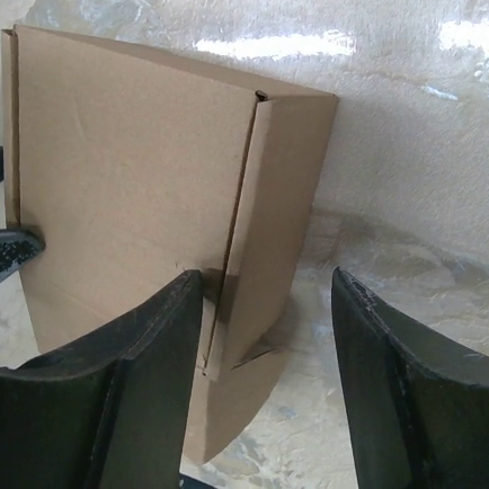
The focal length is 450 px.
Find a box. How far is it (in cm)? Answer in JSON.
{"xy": [156, 162], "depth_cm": 14.4}
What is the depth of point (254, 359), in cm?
18.5
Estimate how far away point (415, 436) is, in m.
0.066
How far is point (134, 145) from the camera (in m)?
0.146
